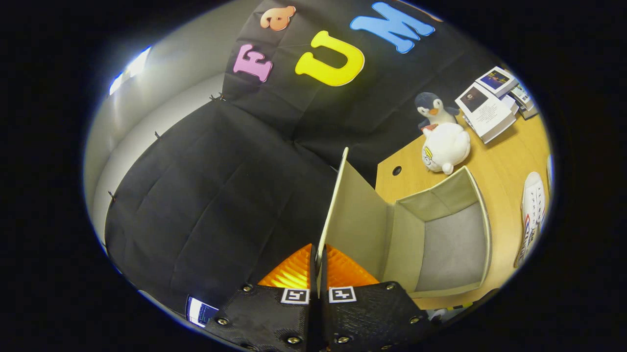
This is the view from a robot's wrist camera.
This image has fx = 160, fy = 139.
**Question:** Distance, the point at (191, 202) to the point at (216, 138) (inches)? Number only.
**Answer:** 18.4

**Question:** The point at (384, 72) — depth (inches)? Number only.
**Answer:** 20.3

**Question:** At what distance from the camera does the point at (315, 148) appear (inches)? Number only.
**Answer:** 41.7

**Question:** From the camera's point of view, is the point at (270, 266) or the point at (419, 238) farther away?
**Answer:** point at (270, 266)

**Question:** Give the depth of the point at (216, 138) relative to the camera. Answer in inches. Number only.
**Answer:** 32.2

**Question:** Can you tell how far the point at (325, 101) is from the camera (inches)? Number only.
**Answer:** 29.9

